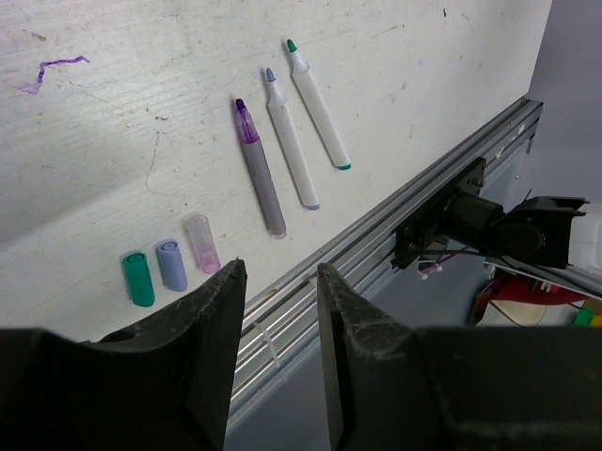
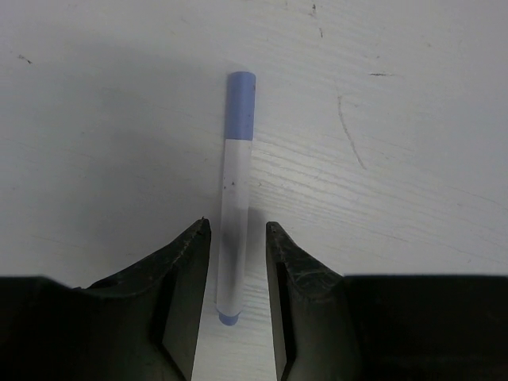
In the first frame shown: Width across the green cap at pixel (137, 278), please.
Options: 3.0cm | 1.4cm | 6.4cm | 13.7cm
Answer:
1.4cm
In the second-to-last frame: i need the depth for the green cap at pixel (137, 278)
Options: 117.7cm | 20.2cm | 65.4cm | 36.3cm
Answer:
20.2cm
